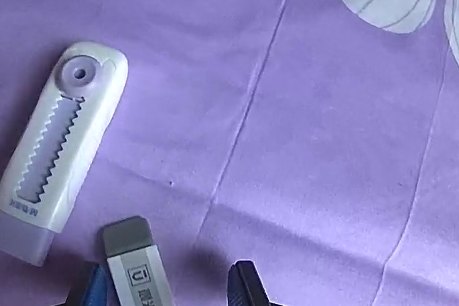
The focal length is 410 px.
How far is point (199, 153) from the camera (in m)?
0.141
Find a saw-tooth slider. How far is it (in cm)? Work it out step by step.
Position in the image: (59, 154)
Endpoints: (21, 134), (91, 164)
Size in pixels = √((91 − 21)² + (164 − 134)²) = 76 px
Real size ≈ 2.5 cm
Depth = focal length × real size ÷ size in pixels = 410 × 2.5 ÷ 76 = 13.5 cm
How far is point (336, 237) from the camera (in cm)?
13.3
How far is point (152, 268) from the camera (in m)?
0.124
